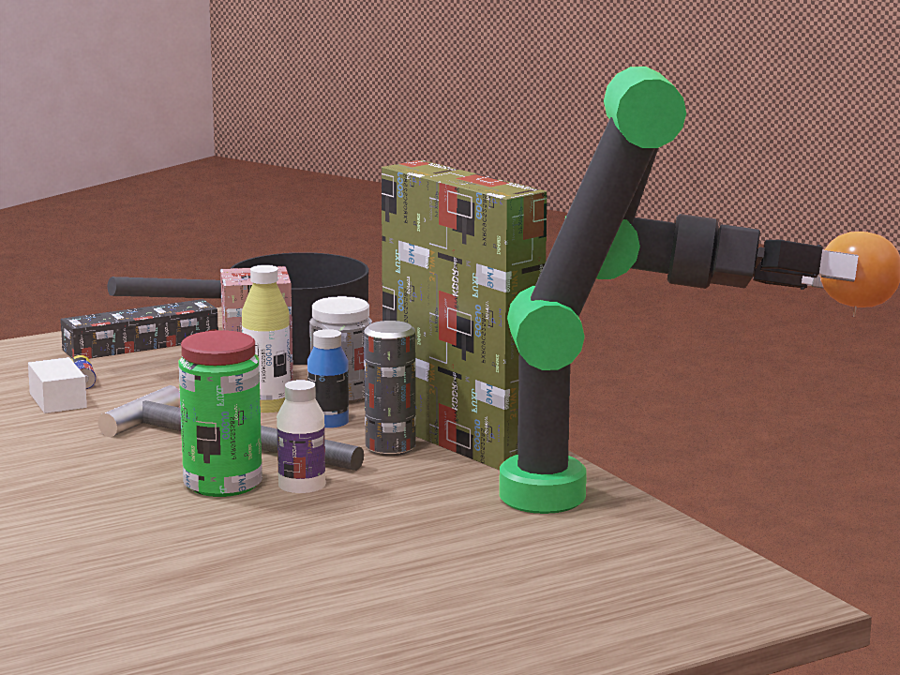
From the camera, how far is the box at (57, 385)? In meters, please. Approximately 2.20 m
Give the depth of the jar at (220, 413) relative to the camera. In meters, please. Approximately 1.93 m
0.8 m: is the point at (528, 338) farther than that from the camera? Yes
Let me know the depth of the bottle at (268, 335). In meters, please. Approximately 2.18 m
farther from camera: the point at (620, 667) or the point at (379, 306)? The point at (379, 306)
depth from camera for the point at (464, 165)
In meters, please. Approximately 5.97 m
